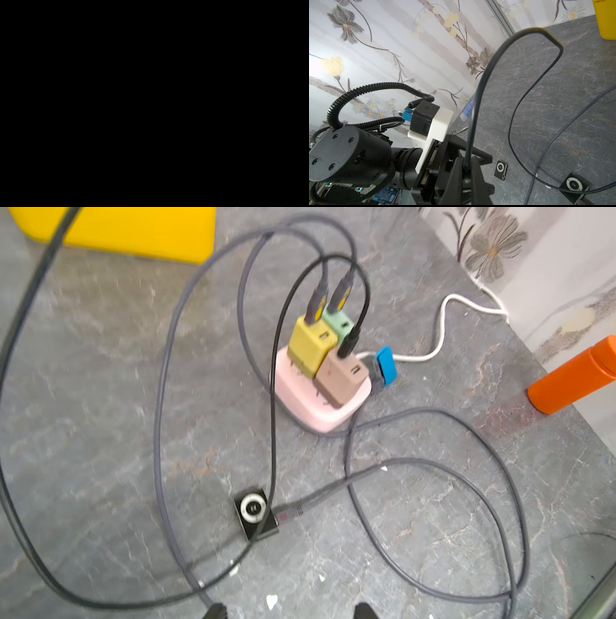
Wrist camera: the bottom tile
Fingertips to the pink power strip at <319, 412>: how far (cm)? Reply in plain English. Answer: I estimate 22.3 cm.
